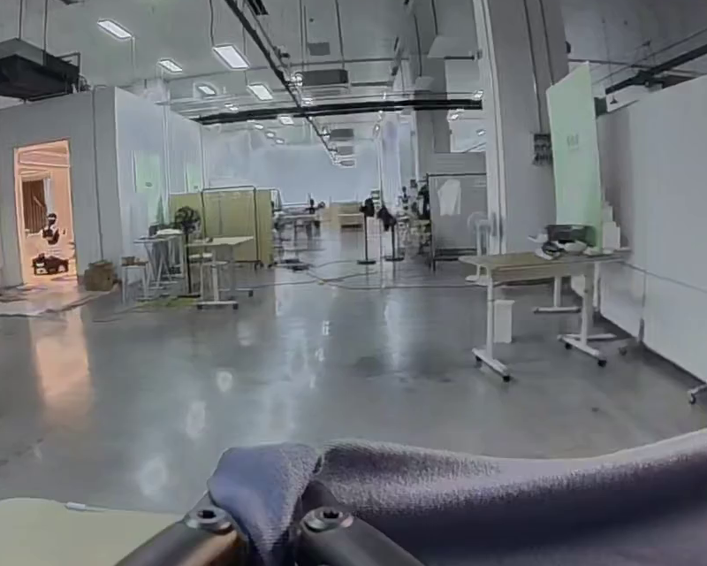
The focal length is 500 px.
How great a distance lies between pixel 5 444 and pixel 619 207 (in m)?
4.512

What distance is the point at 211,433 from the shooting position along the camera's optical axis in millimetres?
2495

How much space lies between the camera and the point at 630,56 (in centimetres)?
654.7

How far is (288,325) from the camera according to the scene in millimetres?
4606

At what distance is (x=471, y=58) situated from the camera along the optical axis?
21.979 feet

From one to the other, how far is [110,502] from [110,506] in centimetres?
2.6

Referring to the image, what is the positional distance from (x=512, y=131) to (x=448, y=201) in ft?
5.267

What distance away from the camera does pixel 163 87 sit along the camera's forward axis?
22.577 ft

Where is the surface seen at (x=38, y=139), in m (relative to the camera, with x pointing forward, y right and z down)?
(6.060, -4.468, -2.083)

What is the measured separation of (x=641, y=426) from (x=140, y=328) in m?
4.220

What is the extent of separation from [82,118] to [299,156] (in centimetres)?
315.2

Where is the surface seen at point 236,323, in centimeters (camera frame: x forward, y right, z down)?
(479.3, -113.0, 39.7)

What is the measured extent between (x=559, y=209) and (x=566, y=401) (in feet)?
7.251

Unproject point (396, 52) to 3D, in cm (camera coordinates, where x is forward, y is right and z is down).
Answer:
(726.3, 75.0, -352.0)

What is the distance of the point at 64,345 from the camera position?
13.132 ft

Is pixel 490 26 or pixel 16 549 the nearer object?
pixel 16 549

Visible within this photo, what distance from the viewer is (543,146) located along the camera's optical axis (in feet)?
18.614

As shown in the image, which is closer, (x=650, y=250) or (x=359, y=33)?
(x=650, y=250)

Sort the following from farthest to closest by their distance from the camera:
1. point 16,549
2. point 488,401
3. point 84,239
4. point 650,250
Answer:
point 84,239
point 650,250
point 488,401
point 16,549

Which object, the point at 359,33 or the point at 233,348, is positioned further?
the point at 359,33

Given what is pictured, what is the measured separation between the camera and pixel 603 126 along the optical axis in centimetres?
385.0

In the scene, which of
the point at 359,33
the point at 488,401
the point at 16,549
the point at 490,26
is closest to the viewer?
the point at 16,549

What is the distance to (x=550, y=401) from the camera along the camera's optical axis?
2.717 metres
